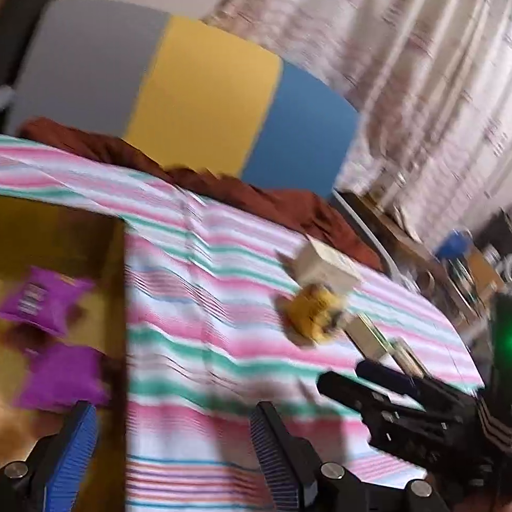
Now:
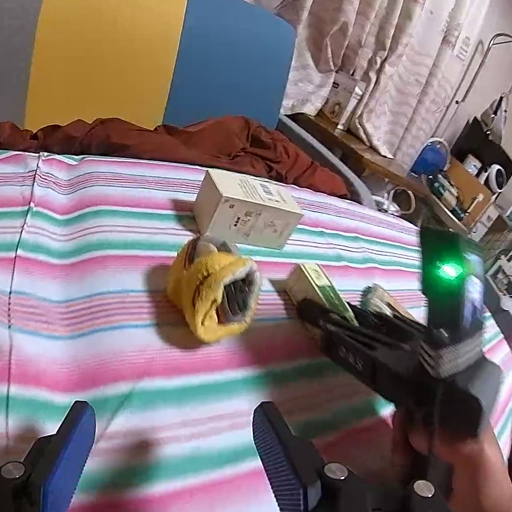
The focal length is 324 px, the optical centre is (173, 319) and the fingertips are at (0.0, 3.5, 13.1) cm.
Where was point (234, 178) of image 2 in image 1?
[320, 244]
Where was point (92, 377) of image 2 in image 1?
[253, 350]
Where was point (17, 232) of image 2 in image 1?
[182, 245]
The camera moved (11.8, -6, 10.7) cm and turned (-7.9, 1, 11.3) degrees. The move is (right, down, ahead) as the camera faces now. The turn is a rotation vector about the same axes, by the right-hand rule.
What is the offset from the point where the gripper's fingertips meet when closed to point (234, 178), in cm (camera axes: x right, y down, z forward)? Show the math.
In image 1: (320, 244)
Lens distortion: too large to triangulate
Depth by eye ~ 29.3 cm
Right of the camera ~ 6.0 cm
Down from the camera ~ -13.9 cm
From the fingertips = (right, down, depth) - fingertips = (6.0, -13.9, 29.3) - (0.0, 3.5, 13.1) = (6.0, -17.4, 16.2) cm
Between the fingers? no
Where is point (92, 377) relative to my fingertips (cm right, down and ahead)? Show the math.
In image 1: (253, 350)
Lens distortion: small
Without the rotation = (253, 350) rotated by (7.9, -1, -11.3) degrees = (247, 290)
Disparity in x = 247 - 92 = 155 px
Pixels from centre = 247 - 173 = 74 px
Depth = (focal length * move right - pixels from centre * move ahead) / disparity = (324 * 11.8 - 74 * 10.7) / 155 = (3823.2 - 791.8) / 155 = 3031.4 / 155 = 19.6 cm
Right of the camera ~ -5.0 cm
Down from the camera ~ 3.6 cm
From the fingertips = (right, down, depth) - fingertips = (-5.0, 3.6, 19.6) - (0.0, 3.5, 13.1) = (-5.0, 0.1, 6.5) cm
Between the fingers? no
